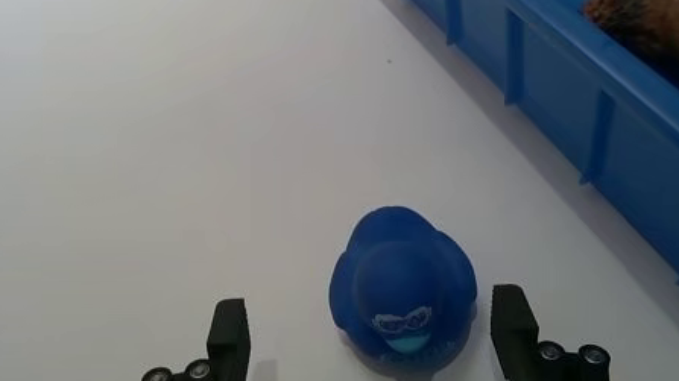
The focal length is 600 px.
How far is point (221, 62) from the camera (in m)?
0.317
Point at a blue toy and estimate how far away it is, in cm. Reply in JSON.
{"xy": [403, 283], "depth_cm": 16.6}
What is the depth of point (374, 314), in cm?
16.7
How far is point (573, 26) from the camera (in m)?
0.176
